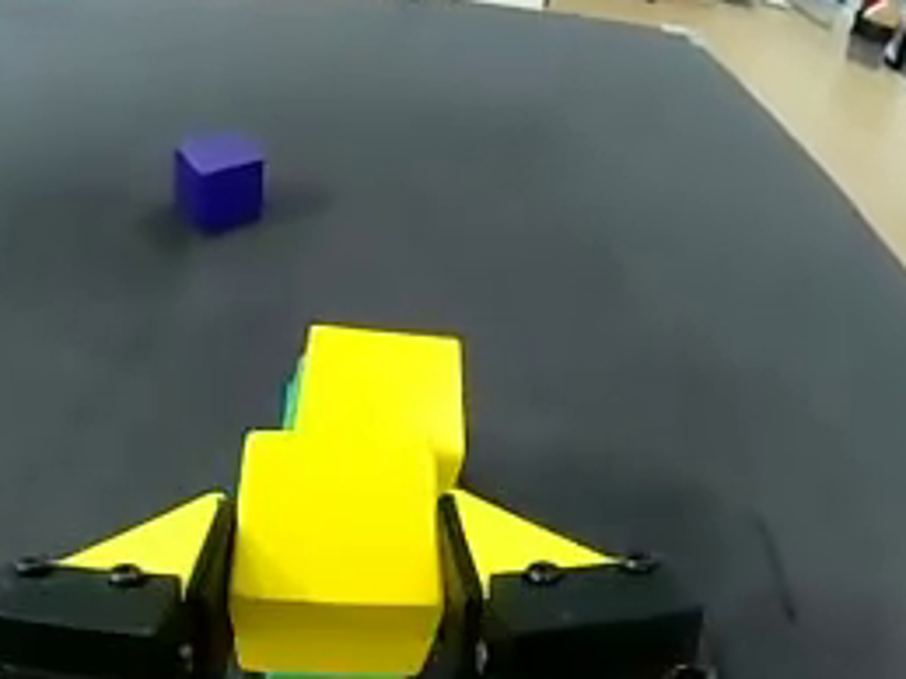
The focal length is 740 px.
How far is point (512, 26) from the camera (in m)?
0.583
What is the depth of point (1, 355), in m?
0.246
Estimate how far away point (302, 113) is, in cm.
42.0
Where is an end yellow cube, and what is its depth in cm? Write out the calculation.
Position in the image: (365, 379)
Endpoints: (300, 398), (464, 414)
Apparent size = sqrt((464 - 300)**2 + (414 - 398)**2) = 165 px
Physical size ~ 3.0 cm
Depth = focal length * physical size / apparent size = 740 * 3.0 / 165 = 13.5 cm
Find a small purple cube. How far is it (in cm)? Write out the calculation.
Position in the image: (218, 169)
Endpoints: (220, 134), (220, 229)
Apparent size = 229 - 134 = 95 px
Physical size ~ 4.2 cm
Depth = focal length * physical size / apparent size = 740 * 4.2 / 95 = 32.7 cm
